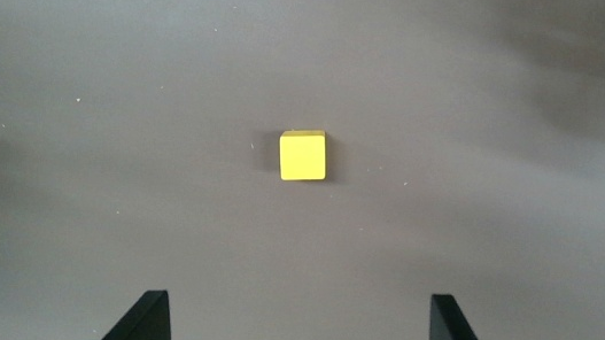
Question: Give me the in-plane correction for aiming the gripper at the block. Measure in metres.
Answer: Left: 0.020 metres; up: 0.006 metres.

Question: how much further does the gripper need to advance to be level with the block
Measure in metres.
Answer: 0.333 metres.

